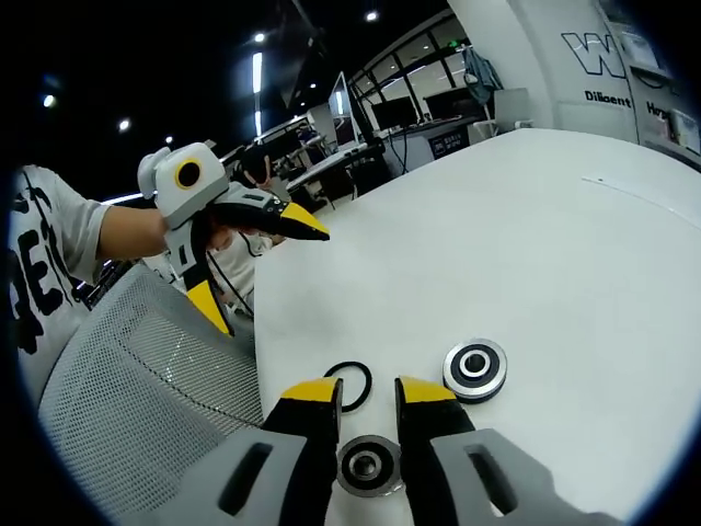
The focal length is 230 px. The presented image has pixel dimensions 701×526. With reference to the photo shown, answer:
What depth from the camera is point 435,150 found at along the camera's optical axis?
1805mm

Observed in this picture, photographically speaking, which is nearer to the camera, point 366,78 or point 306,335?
point 306,335

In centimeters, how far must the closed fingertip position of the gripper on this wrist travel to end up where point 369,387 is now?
3.9

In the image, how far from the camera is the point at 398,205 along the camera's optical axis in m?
0.43

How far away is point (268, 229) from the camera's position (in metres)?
0.20

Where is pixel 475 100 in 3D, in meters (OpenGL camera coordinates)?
(1.124, 1.658, -1.621)

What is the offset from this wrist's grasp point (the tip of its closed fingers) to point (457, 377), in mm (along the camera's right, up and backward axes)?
(53, -3, 6)

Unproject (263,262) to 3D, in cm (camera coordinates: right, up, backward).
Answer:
(-21.9, 1.5, -48.8)

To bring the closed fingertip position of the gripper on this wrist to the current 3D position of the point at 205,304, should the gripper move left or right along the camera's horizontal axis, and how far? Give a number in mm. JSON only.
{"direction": "left", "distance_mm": 117}

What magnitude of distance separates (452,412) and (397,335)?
12.3 cm

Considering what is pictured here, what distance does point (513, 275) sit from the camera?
181 millimetres

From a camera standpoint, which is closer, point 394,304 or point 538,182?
point 394,304

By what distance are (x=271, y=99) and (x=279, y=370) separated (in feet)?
14.66

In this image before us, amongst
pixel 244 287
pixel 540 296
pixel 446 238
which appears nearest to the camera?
pixel 540 296

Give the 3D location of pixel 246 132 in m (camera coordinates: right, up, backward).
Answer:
(-2.288, 2.743, -3.641)

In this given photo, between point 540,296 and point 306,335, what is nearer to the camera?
point 540,296

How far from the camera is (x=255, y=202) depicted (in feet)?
0.65

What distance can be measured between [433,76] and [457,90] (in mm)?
760

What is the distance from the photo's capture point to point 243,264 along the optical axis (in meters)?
0.94

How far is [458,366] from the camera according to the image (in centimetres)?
12.5

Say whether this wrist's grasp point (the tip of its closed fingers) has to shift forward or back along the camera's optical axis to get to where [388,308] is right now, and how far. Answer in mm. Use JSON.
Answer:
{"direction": "forward", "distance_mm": 94}

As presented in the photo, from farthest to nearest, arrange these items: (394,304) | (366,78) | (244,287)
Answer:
1. (366,78)
2. (244,287)
3. (394,304)

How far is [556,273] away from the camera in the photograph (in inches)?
6.13

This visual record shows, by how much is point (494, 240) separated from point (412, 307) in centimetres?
12.6

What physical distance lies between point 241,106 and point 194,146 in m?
4.29

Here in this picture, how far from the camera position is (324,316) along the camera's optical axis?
24.9 centimetres

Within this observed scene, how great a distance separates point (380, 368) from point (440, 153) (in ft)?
6.98
